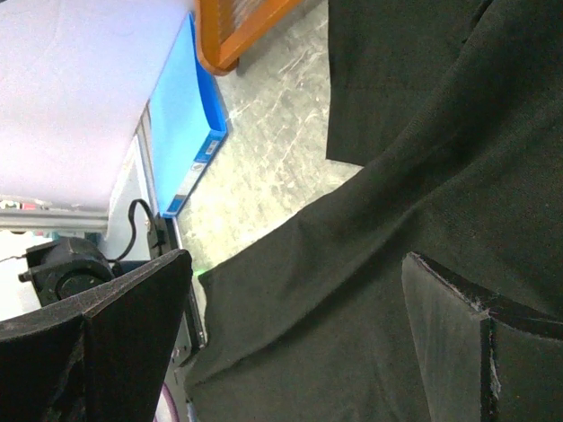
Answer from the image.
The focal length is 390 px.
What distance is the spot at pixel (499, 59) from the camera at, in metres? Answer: 0.163 m or so.
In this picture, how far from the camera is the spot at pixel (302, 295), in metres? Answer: It's roughly 0.289 m from the lens.
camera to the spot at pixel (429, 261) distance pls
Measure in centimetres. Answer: Its depth is about 12.3 cm.
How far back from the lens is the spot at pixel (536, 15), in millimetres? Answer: About 151 mm from the camera.
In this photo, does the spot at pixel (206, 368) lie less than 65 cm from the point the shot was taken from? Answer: Yes
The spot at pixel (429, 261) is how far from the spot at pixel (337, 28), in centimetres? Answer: Somewhere around 19.8 cm.
